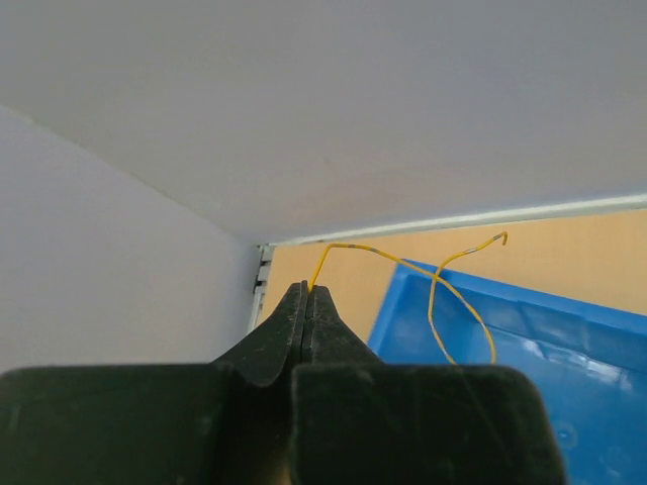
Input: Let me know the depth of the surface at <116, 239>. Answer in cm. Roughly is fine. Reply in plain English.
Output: The depth of the surface at <116, 239> is 41 centimeters.
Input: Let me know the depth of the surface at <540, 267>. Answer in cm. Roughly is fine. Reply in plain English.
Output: The depth of the surface at <540, 267> is 35 centimeters.
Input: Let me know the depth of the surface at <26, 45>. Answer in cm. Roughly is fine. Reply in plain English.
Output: The depth of the surface at <26, 45> is 27 centimeters.
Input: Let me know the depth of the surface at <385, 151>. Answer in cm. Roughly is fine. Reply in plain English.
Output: The depth of the surface at <385, 151> is 32 centimeters.
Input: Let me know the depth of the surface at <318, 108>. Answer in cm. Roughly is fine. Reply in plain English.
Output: The depth of the surface at <318, 108> is 29 centimeters.
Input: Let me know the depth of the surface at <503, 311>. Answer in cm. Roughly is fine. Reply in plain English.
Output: The depth of the surface at <503, 311> is 28 centimeters.
